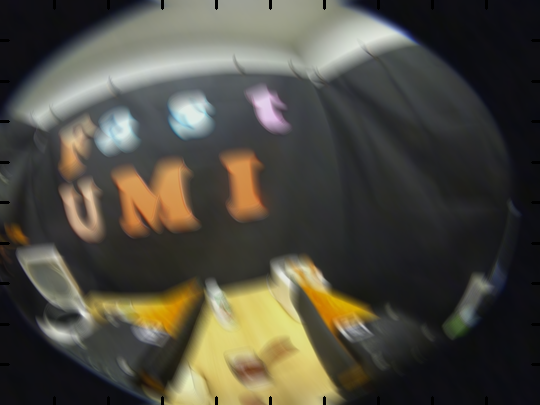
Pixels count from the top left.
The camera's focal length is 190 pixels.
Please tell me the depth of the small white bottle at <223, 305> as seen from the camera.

19.2 in

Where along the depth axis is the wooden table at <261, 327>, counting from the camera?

19.2 in

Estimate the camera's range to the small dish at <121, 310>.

19.0 in

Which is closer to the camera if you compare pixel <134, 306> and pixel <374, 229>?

Pixel <134, 306>

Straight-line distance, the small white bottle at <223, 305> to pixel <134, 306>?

21.6 in

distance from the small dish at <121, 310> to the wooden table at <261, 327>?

27.0 in

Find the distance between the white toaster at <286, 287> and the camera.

21.1 in

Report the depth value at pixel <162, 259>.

29.5 in

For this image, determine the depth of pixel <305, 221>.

38.0 in

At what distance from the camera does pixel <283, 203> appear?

37.2 in

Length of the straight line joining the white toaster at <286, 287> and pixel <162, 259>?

24.9 in

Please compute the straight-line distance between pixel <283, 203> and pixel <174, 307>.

34.3 in

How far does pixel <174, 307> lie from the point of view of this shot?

3.5 in

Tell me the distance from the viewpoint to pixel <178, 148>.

29.8 in

